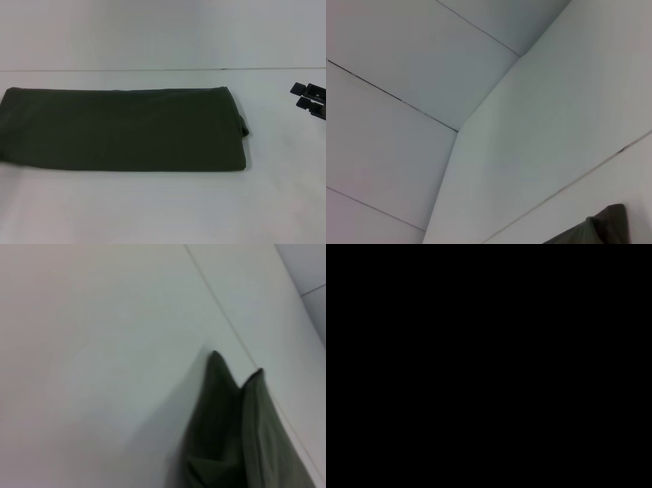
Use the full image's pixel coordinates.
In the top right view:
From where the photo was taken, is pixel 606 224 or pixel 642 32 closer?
pixel 606 224

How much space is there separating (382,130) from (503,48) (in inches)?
17.81

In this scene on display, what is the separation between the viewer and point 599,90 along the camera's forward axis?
0.548 meters

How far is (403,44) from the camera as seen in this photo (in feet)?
3.485

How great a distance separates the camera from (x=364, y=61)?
1.100m

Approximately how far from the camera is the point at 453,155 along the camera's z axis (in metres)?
1.163

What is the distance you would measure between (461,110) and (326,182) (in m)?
0.473

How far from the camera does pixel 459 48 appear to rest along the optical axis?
1.061 m

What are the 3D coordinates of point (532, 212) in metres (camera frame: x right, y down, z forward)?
(0.067, 0.139, 0.536)

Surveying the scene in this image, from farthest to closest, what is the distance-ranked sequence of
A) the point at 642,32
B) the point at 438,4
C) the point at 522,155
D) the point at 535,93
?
the point at 438,4 → the point at 535,93 → the point at 522,155 → the point at 642,32

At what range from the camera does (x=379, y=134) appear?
3.581 feet

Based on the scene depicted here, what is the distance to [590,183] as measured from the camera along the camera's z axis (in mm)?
448

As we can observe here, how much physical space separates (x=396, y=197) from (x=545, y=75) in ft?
1.868

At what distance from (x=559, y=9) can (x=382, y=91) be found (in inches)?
24.05

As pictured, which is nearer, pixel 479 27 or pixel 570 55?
pixel 570 55

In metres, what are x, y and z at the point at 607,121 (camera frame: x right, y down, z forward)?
(0.163, -0.001, 0.486)

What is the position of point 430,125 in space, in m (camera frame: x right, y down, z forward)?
(-0.204, 0.011, 1.208)

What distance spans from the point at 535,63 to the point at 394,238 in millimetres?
613

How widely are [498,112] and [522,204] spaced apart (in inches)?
16.67

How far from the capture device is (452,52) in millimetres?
1071

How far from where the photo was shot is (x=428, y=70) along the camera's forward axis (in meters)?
1.112

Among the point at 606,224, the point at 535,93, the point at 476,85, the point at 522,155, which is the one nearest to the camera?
the point at 606,224
